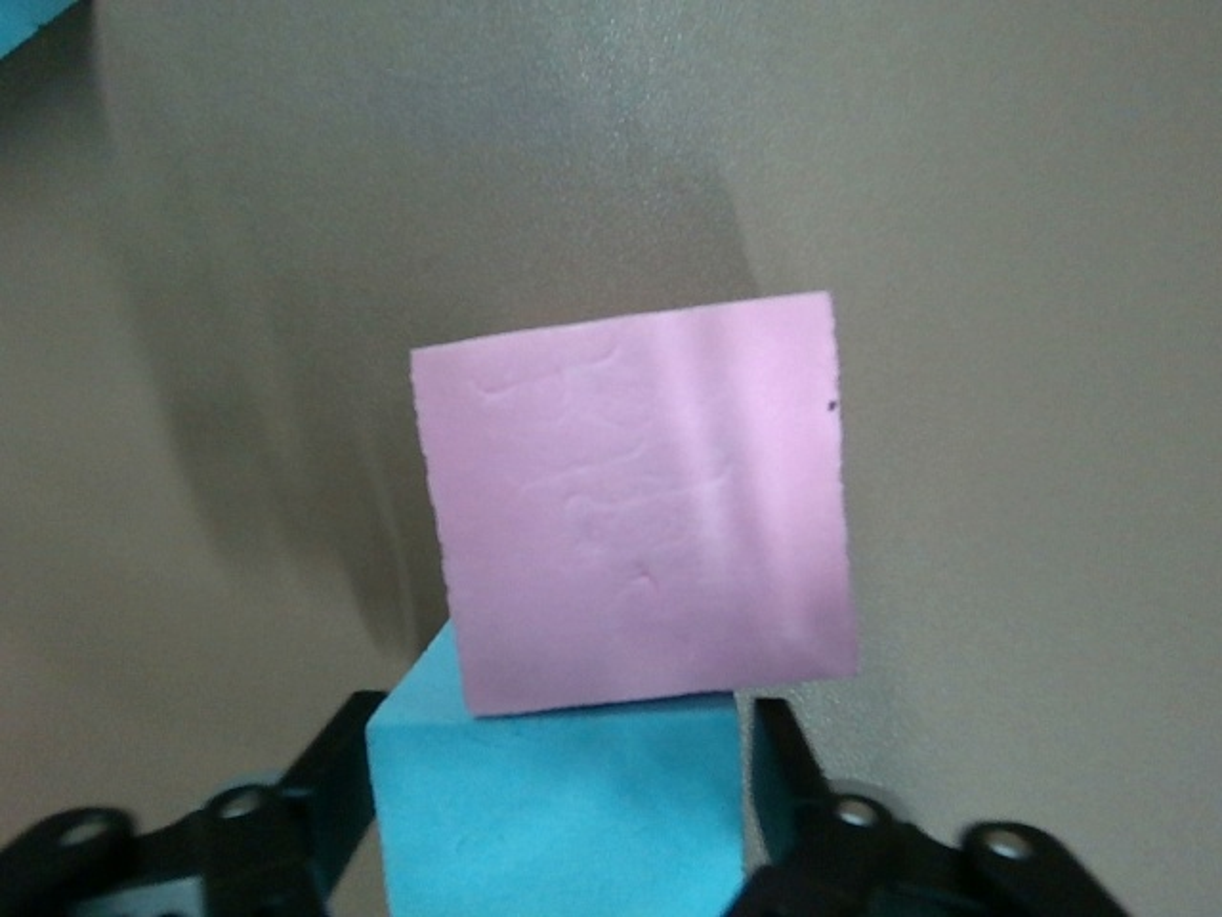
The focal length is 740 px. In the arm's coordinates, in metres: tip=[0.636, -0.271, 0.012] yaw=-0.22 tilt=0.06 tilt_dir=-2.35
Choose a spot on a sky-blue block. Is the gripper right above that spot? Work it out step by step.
Sky-blue block: at (564, 805)
Going straight down, the gripper lands at: (570, 746)
Gap right in the picture ≈ 0.004 m
Gap up in the picture ≈ 0.015 m (as if seen from straight overhead; perspective puts the point's pixel below the landing spot)
Picture right, in the arm's axes = (cos(yaw), sin(yaw)) = (cos(-0.22), sin(-0.22)) = (0.976, -0.218)
Picture up, in the arm's axes = (-sin(yaw), cos(yaw)) = (0.218, 0.976)
Move = gap right × picture right + gap up × picture up = 0.004 × (0.976, -0.218) + 0.015 × (0.218, 0.976) = (0.007, 0.014) m
Goal = tip + move = (0.636, -0.271) + (0.007, 0.014) = (0.643, -0.257) m
Length of the move = √(0.007² + 0.014²) = 0.016 m
Lined up (within 0.02 m)? 0.016 < 0.02, so yes
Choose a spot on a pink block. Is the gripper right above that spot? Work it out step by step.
Pink block: at (640, 505)
Going straight down, the gripper lands at: (570, 746)
Gap right in the picture ≈ 0.016 m
Gap up in the picture ≈ 0.064 m
Picture right, in the arm's axes = (cos(yaw), sin(yaw)) = (cos(-0.22), sin(-0.22)) = (0.976, -0.218)
Picture up, in the arm's axes = (-sin(yaw), cos(yaw)) = (0.218, 0.976)
Move = gap right × picture right + gap up × picture up = 0.016 × (0.976, -0.218) + 0.064 × (0.218, 0.976) = (0.030, 0.059) m
Goal = tip + move = (0.636, -0.271) + (0.030, 0.059) = (0.666, -0.212) m
Length of the move = √(0.030² + 0.059²) = 0.066 m
Lined up (within 0.02 m)? 0.066 ≥ 0.02, so no
